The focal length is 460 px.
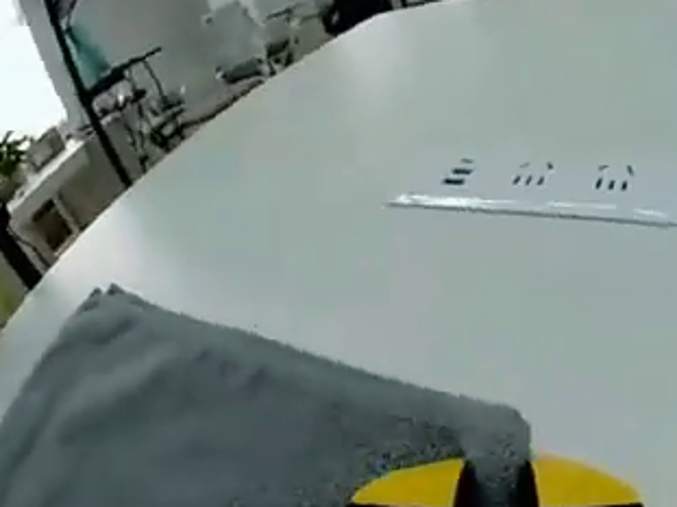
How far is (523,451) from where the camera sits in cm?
10.6

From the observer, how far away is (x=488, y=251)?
0.631ft

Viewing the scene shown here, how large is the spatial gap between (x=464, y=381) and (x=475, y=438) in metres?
0.03

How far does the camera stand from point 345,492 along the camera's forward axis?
0.13 m

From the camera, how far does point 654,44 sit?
11.72 inches

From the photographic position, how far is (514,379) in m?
0.14

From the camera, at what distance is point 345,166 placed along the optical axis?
32.1cm

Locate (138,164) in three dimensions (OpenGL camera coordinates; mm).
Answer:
(-962, 398, -2000)

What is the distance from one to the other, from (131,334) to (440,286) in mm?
194

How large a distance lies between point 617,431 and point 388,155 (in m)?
0.23

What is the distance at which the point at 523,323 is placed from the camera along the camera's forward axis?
15.5cm

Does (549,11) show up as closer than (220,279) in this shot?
No

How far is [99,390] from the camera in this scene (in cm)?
23.2

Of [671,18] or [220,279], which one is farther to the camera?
[671,18]

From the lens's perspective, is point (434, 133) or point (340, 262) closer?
point (340, 262)

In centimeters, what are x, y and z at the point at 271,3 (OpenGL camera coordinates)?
(-77.5, 226.7, -385.4)

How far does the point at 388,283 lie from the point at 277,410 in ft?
0.24
